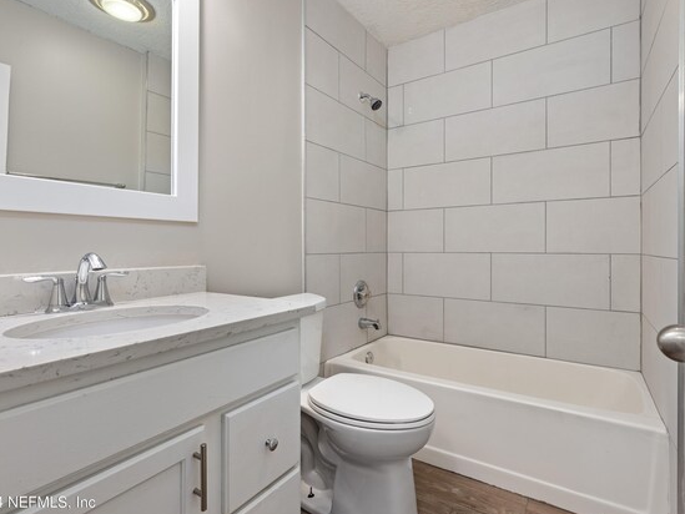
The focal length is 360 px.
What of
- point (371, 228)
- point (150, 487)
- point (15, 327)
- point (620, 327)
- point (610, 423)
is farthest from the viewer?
point (371, 228)

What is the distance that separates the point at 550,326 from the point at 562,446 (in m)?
0.72

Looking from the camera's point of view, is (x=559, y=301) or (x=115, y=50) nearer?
(x=115, y=50)

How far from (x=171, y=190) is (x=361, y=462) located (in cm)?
118

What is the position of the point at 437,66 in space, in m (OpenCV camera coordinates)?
(0.61, -1.22, 2.31)

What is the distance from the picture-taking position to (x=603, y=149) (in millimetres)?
1809

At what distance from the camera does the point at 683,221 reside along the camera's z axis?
1.05m

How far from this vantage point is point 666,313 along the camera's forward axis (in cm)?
123

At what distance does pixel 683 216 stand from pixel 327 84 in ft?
5.49

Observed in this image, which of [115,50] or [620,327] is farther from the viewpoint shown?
[620,327]

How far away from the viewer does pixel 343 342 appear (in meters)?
2.08

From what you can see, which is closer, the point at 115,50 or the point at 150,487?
the point at 150,487

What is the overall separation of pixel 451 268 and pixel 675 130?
4.30 feet

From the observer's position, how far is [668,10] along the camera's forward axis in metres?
1.22

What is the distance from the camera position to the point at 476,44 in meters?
2.17

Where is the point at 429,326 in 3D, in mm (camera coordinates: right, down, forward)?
(579, 457, 2357)

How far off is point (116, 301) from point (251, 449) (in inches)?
24.6

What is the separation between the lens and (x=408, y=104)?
7.97 ft

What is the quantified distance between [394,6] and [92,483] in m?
2.42

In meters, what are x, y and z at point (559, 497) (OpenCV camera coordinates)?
(0.87, 0.96, 1.41)

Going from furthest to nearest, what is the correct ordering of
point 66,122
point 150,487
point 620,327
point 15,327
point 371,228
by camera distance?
point 371,228
point 620,327
point 66,122
point 15,327
point 150,487

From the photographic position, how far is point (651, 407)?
1.39m

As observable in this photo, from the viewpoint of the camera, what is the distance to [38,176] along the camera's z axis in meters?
1.01
